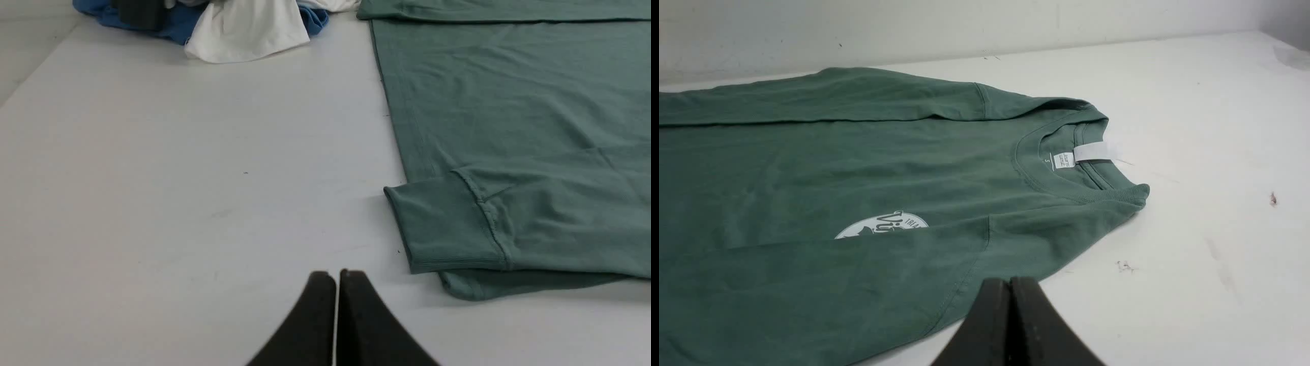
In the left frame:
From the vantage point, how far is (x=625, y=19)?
558 mm

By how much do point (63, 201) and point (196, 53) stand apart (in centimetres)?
24.4

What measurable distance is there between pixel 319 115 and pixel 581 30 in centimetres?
34.3

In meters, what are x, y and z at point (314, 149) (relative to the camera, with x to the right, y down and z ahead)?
(-0.011, -0.034, 0.391)

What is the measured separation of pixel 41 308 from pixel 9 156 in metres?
0.196

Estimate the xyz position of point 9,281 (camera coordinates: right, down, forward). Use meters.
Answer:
(-0.205, 0.060, 0.297)

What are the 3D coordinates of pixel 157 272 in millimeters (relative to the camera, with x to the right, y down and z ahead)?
(-109, 54, 296)

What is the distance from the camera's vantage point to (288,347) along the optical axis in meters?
0.079

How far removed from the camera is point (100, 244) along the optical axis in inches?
12.49

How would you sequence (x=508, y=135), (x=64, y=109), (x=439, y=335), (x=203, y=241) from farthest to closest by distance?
(x=64, y=109)
(x=508, y=135)
(x=203, y=241)
(x=439, y=335)

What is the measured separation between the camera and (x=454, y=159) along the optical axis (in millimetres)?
366

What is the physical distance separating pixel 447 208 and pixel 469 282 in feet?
0.209

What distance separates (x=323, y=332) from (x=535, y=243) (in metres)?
0.247

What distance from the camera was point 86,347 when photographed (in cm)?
25.7

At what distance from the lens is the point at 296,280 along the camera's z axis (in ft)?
0.933

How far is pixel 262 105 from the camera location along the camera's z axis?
452mm

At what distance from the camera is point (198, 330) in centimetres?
26.1

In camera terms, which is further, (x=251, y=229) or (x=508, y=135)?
(x=508, y=135)

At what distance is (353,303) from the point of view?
0.095m

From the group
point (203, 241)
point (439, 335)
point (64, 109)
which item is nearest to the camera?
point (439, 335)

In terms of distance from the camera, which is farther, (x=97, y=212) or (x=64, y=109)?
(x=64, y=109)

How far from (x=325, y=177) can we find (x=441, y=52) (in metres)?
0.250

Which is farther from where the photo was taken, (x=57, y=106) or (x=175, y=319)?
(x=57, y=106)
